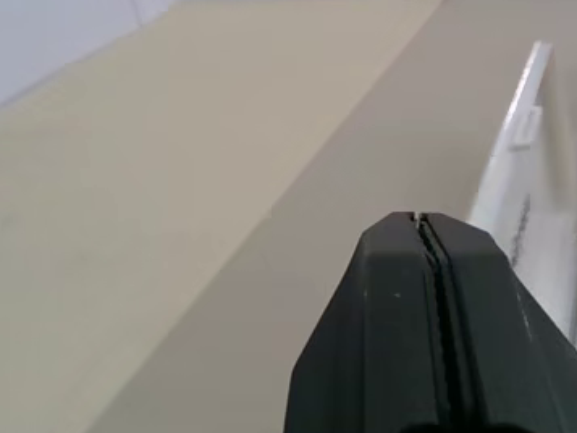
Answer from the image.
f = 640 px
camera-to-surface at 514,144 distance: 18.7 cm.
range to the surface at 206,260: 36.3 cm.
more distant of the surface at 530,364 / the surface at 433,218: The surface at 433,218.
nearer the camera, the surface at 566,275 or the surface at 530,196: The surface at 530,196.
sensor-to-surface at 518,123 distance: 19.2 cm.
line length the surface at 206,260 to the surface at 514,144: 21.5 cm.
